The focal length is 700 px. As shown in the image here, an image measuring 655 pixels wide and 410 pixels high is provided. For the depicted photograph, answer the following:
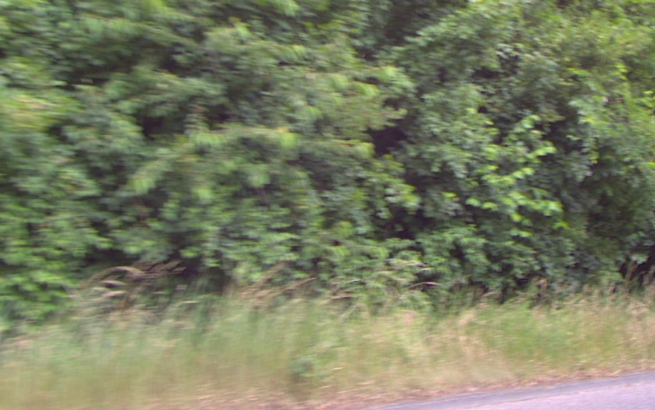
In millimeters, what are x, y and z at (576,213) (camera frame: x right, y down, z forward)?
(3210, 112, 9316)

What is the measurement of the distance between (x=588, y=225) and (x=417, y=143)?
3.45 meters

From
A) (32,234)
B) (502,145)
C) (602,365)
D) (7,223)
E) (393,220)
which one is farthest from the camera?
(393,220)

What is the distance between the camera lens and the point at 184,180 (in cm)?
606

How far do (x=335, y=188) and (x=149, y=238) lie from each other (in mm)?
2773

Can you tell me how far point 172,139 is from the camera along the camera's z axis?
20.5 ft

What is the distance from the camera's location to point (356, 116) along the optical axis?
6650 mm

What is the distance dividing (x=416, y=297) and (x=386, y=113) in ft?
6.26

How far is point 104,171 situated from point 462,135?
3.81m

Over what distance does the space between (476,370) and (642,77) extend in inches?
208

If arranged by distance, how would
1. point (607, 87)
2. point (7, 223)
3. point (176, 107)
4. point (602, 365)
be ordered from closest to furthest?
point (7, 223), point (176, 107), point (602, 365), point (607, 87)

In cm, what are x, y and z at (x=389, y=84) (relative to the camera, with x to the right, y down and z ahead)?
(63, -119, 738)

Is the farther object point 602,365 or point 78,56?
point 602,365

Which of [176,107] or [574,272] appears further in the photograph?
[574,272]

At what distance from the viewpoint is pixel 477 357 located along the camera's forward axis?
6.93 metres

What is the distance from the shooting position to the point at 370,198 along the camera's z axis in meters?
7.12

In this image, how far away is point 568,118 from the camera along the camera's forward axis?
8.89 metres

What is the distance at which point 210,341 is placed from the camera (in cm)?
531

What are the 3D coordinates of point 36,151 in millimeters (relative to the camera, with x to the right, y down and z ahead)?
(-2356, -413, 5595)

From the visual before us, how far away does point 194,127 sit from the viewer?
6.05 metres

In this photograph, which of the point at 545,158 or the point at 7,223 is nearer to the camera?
the point at 7,223

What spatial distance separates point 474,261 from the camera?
27.8 ft

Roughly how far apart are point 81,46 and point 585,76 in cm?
556
